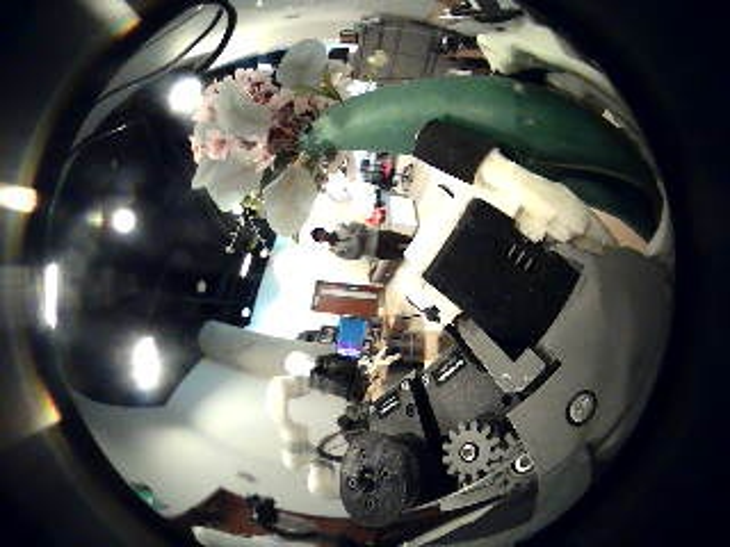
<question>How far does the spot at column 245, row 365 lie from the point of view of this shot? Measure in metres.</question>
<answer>Somewhere near 1.997 metres.</answer>
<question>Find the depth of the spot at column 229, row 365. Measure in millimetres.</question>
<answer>About 1947 millimetres.</answer>
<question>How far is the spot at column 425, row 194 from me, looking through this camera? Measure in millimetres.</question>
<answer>The depth is 2645 millimetres.</answer>
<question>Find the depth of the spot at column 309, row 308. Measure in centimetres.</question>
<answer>The spot at column 309, row 308 sits about 423.7 centimetres away.</answer>
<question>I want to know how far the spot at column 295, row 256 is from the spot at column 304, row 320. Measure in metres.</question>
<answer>That's roughly 1.918 metres.</answer>
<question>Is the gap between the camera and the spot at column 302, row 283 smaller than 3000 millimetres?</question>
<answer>no</answer>
